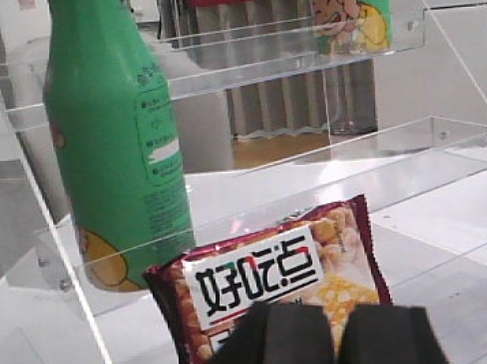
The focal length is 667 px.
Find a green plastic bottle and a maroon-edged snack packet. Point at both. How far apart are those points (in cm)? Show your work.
Green plastic bottle: pixel (113, 108), depth ≈ 34.7 cm
Maroon-edged snack packet: pixel (273, 285), depth ≈ 37.1 cm
Offset in the image plane ≈ 12.4 cm
Depth offset = 37.1 - 34.7 = 2.4 cm
Total distance = sqrt(offset in the image plane^2 + depth offset^2) = sqrt(12.4^2 + 2.4^2) = 12.6 cm
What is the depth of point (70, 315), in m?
0.579
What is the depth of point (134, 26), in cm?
36.3
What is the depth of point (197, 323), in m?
0.347
